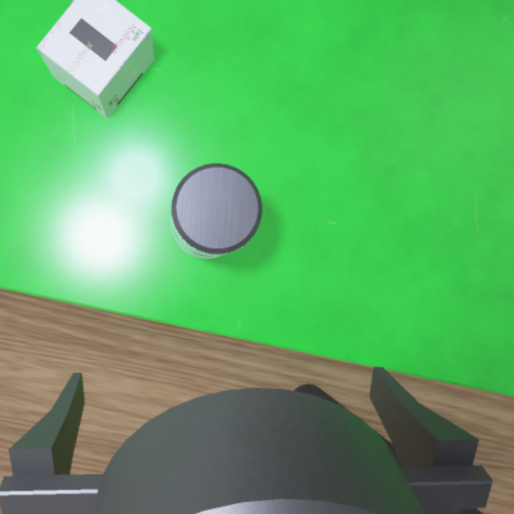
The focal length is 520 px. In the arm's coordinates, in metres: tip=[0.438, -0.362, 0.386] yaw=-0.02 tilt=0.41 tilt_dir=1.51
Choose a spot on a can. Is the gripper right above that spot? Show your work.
Can: at (215, 211)
Spot straight below the gripper: (190, 312)
Offset right in the image ≈ 0.013 m
Offset up in the image ≈ 0.080 m
Image right, in the arm's axes = (cos(yaw), sin(yaw)) = (cos(-0.02), sin(-0.02)) = (1.000, -0.020)
Image up, in the arm's axes = (-sin(yaw), cos(yaw)) = (0.020, 1.000)
Move = offset right × image right + offset up × image up = 0.013 × (1.000, -0.020) + 0.080 × (0.020, 1.000) = (0.015, 0.080) m
Goal = tip + move = (0.438, -0.362) + (0.015, 0.080) = (0.453, -0.282) m
Length of the move = √(0.015² + 0.080²) = 0.081 m
Lined up (within 0.02 m)? 0.081 ≥ 0.02, so no
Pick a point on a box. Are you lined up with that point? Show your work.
Box: at (98, 52)
Spot straight below the gripper: (190, 312)
Offset right in the image ≈ -0.074 m
Offset up in the image ≈ 0.219 m
Image right, in the arm's axes = (cos(yaw), sin(yaw)) = (cos(-0.02), sin(-0.02)) = (1.000, -0.020)
Image up, in the arm's axes = (-sin(yaw), cos(yaw)) = (0.020, 1.000)
Move = offset right × image right + offset up × image up = -0.074 × (1.000, -0.020) + 0.219 × (0.020, 1.000) = (-0.070, 0.220) m
Goal = tip + move = (0.438, -0.362) + (-0.070, 0.220) = (0.368, -0.142) m
Length of the move = √((-0.070)² + 0.220²) = 0.231 m
Lined up (within 0.02 m)? 0.231 ≥ 0.02, so no
